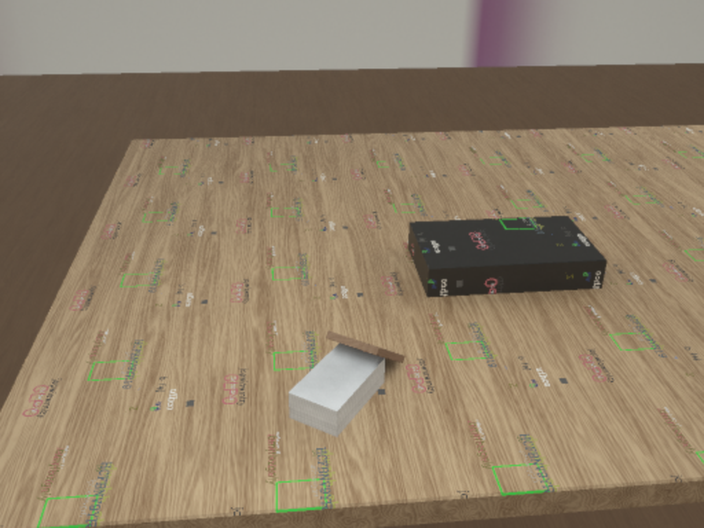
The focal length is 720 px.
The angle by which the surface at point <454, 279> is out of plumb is 0 degrees.
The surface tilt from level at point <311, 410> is 89 degrees.
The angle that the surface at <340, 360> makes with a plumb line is 90 degrees.
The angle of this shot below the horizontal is 29 degrees.
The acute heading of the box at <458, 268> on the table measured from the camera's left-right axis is 6 degrees.
